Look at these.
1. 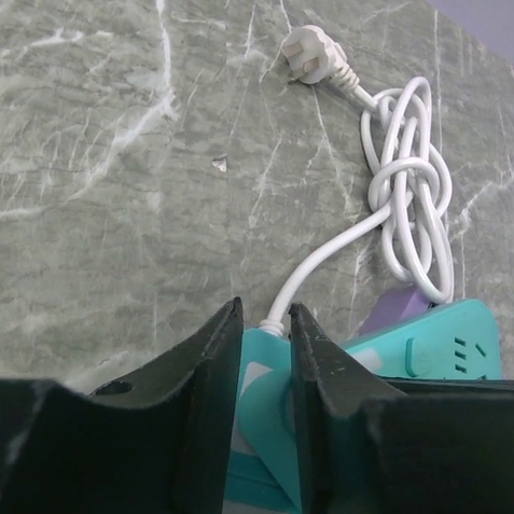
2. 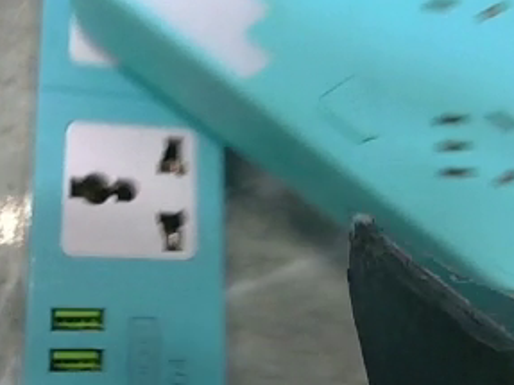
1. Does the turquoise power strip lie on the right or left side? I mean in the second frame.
left
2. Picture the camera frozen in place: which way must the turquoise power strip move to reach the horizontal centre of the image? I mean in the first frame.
left
